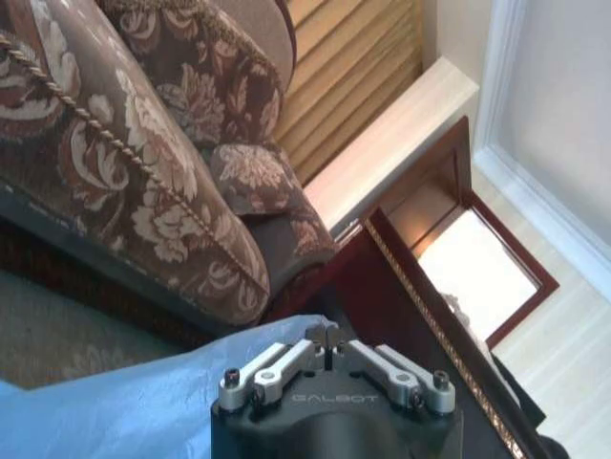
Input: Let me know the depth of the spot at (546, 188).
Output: About 284 cm
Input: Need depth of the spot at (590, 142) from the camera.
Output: About 228 cm
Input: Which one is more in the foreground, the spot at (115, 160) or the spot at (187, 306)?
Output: The spot at (115, 160)
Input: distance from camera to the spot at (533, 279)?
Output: About 268 cm
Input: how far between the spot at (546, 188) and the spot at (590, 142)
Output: About 61 cm
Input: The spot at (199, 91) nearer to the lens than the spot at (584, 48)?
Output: Yes
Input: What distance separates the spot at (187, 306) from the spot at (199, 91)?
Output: About 65 cm
